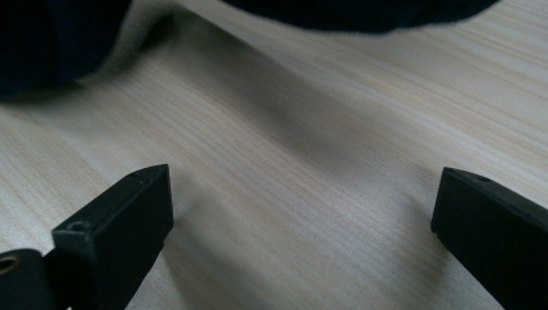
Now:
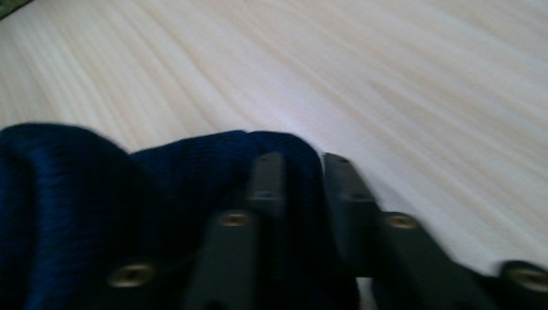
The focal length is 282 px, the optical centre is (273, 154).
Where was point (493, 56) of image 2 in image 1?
out of view
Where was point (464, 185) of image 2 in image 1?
out of view
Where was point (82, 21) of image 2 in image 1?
out of view
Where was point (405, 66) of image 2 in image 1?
out of view
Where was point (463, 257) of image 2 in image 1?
out of view
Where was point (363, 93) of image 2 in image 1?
out of view
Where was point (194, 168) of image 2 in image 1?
out of view
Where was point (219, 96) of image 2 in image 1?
out of view
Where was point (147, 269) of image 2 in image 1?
on the gripper
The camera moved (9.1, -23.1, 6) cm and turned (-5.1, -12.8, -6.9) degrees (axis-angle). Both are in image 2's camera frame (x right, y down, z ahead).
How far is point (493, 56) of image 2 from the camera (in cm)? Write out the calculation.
Same point in image 1: out of view, so can't triangulate
Depth by eye ≈ 13.6 cm
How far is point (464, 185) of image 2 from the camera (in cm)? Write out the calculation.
Same point in image 1: out of view, so can't triangulate
Depth by eye ≈ 11.3 cm
